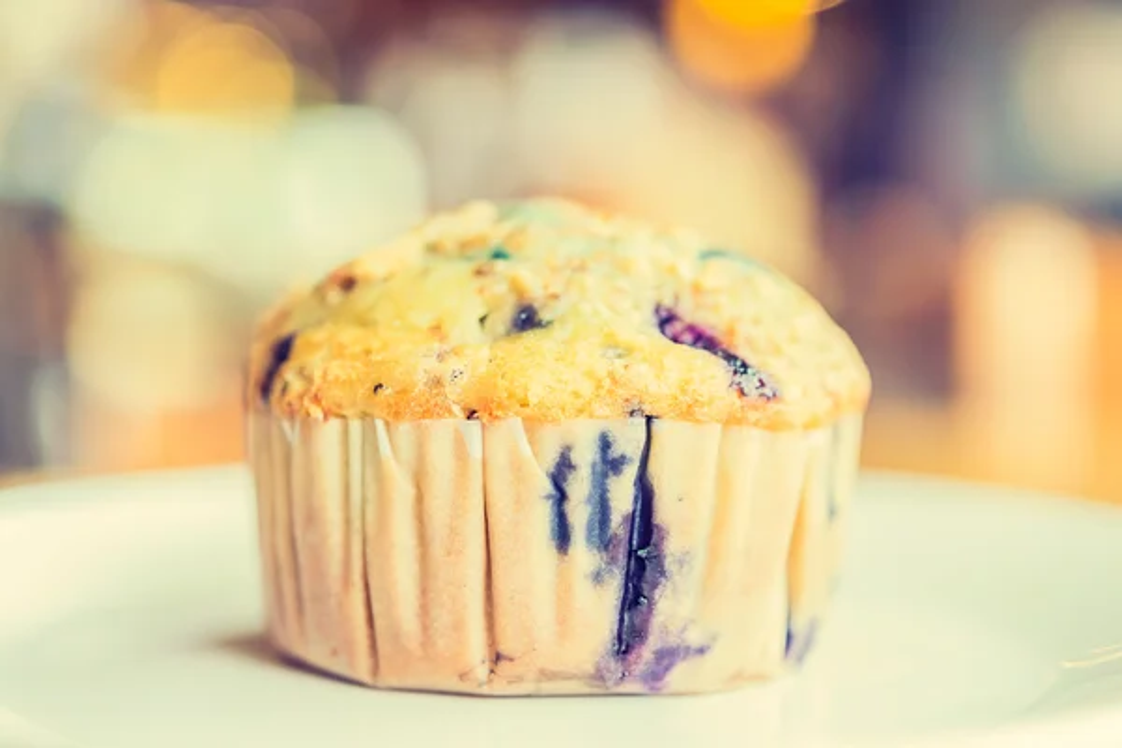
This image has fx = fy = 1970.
Q1. What's the grasp width for the blueberry muffin?
a: 68 millimetres
b: 121 millimetres
A1. a

Q2. How long is the white paper liner please?
a: 66 millimetres
b: 275 millimetres
c: 134 millimetres
A2. a

Q3. Depth to the blueberry muffin, please.
a: 218 millimetres
b: 486 millimetres
c: 146 millimetres
d: 326 millimetres
A3. a

